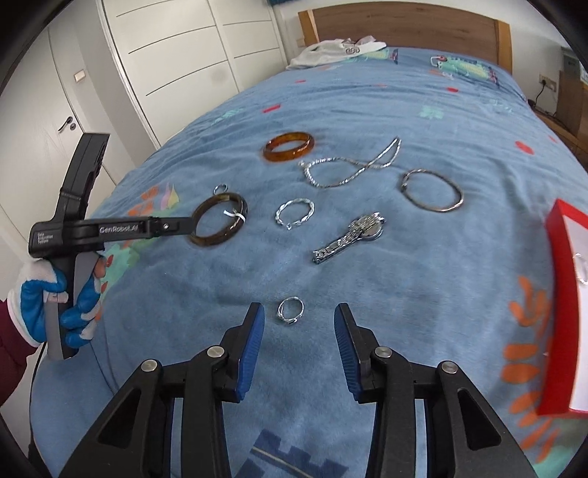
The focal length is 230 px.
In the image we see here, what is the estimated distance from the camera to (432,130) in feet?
0.899

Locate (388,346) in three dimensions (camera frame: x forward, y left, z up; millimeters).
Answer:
(123, -54, -58)

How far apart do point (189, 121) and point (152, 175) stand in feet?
2.958

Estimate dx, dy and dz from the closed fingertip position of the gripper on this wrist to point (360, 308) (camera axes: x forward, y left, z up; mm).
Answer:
(15, -40, -2)

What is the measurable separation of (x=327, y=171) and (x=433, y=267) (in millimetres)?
159

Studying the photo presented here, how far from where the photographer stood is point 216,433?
0.041 metres

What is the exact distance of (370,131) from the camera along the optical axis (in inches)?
11.33

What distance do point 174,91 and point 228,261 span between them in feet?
4.213

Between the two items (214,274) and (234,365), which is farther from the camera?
(214,274)

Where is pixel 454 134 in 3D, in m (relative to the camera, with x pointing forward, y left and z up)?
(0.260, -0.243, 0.182)

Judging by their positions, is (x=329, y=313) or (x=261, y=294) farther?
(x=261, y=294)

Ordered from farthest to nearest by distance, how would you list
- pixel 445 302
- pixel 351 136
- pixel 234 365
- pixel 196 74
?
pixel 196 74 > pixel 351 136 > pixel 445 302 > pixel 234 365

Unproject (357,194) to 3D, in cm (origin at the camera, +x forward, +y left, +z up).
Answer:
(21.2, -5.7, 5.5)

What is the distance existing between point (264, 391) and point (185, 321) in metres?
0.098

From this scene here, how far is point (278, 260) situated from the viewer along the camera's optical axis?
19.0 centimetres

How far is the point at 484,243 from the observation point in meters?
0.144

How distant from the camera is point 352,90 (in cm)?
46.0

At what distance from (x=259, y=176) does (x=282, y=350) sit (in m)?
0.213

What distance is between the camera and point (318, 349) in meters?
0.135

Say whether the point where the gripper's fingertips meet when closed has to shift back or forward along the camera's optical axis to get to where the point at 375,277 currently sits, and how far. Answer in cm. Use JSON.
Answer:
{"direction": "forward", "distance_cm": 2.5}

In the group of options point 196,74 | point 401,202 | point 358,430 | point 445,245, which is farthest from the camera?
point 196,74

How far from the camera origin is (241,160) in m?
0.311

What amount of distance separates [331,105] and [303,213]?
32.2 centimetres

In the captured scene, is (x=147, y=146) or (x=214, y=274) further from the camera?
(x=147, y=146)

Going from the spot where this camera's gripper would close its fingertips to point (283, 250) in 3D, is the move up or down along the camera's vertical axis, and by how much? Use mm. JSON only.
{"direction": "up", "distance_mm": 37}

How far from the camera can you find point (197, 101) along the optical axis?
103.4 cm

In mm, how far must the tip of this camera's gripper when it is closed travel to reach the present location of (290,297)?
38
